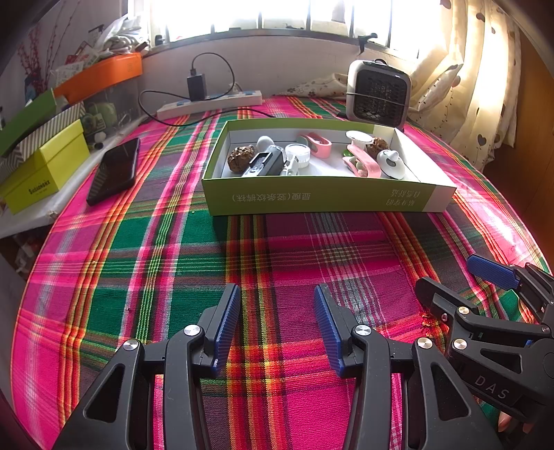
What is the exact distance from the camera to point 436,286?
10.3 centimetres

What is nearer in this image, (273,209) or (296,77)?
(273,209)

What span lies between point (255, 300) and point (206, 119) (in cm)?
37.5

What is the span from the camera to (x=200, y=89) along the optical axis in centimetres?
38.8

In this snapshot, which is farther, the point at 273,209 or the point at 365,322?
the point at 273,209

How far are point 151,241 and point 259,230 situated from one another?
0.300 ft

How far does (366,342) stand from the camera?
0.069 m

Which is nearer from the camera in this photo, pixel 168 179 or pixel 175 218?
pixel 175 218

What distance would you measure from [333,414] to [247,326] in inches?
2.77

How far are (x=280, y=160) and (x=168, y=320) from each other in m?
0.167

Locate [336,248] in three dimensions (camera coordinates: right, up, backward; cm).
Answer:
(4.4, -0.9, -15.1)

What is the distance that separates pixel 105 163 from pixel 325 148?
0.329 metres

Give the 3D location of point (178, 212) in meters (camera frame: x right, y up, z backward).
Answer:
(-0.088, 0.021, -0.177)

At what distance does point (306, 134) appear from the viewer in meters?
0.257

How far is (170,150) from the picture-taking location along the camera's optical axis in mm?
267

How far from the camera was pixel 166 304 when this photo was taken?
120 millimetres

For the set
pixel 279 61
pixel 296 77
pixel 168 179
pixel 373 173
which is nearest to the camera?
pixel 373 173

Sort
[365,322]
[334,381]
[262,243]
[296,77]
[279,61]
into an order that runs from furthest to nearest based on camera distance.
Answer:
[296,77], [279,61], [262,243], [365,322], [334,381]

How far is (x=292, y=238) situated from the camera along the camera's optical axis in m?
0.157

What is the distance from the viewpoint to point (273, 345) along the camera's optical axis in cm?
10.5

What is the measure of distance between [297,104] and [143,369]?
534mm

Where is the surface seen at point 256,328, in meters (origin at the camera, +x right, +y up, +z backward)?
(-0.011, -0.052, -0.112)

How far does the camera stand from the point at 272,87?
1.694ft
